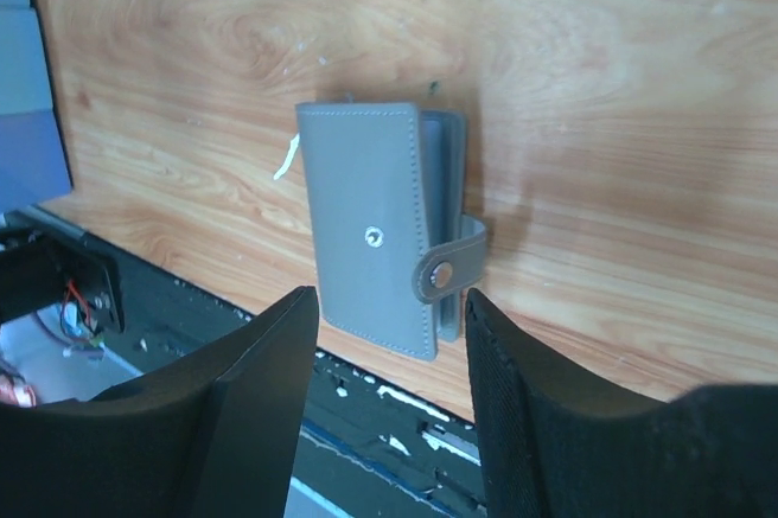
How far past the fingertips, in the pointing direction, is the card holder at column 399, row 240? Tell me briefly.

45 mm or so.

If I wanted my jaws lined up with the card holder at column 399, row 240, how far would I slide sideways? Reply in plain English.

For the card holder at column 399, row 240: 3 mm to the right.

